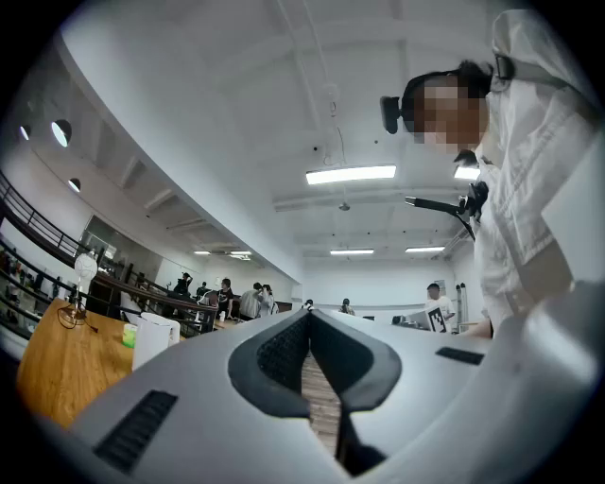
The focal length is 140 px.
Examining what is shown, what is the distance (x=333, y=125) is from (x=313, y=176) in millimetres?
1029

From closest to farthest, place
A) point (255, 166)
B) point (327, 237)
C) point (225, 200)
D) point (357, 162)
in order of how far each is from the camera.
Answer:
point (225, 200)
point (357, 162)
point (255, 166)
point (327, 237)

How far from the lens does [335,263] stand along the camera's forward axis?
523.1cm

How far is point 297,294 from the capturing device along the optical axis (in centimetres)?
501.7

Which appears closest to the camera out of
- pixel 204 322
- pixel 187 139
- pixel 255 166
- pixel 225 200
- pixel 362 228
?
pixel 187 139

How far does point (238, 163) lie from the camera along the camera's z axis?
7.359 ft

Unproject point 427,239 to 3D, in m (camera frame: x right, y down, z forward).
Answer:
(3.948, -0.041, 3.764)

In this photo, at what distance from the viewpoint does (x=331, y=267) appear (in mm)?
5212

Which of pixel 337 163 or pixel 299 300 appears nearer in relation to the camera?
pixel 337 163

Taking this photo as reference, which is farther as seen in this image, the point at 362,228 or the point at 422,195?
the point at 362,228

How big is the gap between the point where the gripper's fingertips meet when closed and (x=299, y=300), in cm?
527.6

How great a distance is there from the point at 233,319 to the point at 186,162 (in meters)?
2.799

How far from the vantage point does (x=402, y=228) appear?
3594mm

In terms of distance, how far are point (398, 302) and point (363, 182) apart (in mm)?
4005

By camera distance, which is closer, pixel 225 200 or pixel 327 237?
pixel 225 200

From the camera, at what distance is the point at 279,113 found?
1818 mm

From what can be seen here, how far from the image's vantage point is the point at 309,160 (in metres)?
2.504

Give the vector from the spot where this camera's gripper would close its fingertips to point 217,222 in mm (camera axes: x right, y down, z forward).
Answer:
(-1285, -324, 1803)

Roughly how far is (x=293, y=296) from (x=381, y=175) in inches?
182.88

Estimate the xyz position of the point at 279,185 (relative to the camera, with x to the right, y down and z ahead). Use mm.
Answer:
(-571, -1249, 3086)

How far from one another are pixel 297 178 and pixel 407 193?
2.379m

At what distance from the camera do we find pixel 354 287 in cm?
468.3

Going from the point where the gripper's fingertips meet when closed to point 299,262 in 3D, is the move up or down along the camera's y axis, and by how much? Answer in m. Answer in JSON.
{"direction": "down", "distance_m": 0.716}

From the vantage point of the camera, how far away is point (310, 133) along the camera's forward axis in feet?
6.795

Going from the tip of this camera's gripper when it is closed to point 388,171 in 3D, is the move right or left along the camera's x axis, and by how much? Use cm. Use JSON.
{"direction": "right", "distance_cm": 107.9}

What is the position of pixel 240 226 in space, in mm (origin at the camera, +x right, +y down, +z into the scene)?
(-1115, -253, 2362)

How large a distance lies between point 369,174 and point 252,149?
2.150 m
